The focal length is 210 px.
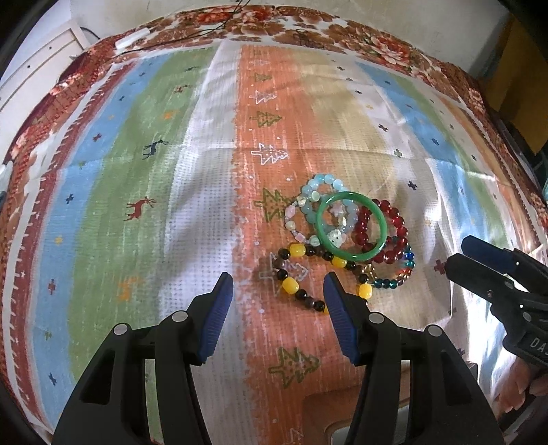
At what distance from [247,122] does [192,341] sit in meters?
0.260

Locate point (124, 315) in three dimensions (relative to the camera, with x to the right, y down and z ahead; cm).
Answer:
(-13.3, 7.8, 13.4)

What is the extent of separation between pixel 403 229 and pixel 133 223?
281mm

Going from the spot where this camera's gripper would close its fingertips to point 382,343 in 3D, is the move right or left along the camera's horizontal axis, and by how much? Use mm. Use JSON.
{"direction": "right", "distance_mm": 37}

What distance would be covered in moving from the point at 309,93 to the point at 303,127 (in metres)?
0.104

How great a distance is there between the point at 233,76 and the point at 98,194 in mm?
297

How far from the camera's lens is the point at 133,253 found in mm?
160

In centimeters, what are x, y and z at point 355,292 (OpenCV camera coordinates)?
(7.1, 6.0, 17.6)

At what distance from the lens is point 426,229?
8.40 inches

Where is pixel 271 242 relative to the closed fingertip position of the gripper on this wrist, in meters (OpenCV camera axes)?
(-0.005, -0.020, 0.056)

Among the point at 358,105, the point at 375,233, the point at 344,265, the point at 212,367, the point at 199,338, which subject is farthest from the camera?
the point at 358,105

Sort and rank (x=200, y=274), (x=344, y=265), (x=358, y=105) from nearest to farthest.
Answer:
1. (x=200, y=274)
2. (x=344, y=265)
3. (x=358, y=105)

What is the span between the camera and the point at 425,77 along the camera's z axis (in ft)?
1.694

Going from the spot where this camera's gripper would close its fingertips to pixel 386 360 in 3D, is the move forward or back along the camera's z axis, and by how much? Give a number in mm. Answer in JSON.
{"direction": "back", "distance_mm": 79}

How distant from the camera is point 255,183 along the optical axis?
0.211 m

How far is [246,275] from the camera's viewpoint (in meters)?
0.170

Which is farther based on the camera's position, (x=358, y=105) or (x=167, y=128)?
(x=358, y=105)

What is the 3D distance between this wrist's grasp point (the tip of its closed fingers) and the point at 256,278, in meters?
0.044

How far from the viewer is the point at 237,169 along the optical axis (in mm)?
215

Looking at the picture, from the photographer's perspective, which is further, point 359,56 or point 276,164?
point 359,56

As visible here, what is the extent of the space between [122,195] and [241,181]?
13.5 centimetres

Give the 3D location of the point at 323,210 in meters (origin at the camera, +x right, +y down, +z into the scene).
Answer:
(0.043, -0.015, 0.197)

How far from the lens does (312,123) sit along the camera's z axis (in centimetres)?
26.5

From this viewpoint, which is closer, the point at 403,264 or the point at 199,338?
the point at 199,338

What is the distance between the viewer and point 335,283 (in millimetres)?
103

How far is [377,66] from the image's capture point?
454 mm

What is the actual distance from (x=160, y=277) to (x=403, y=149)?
35.9 cm
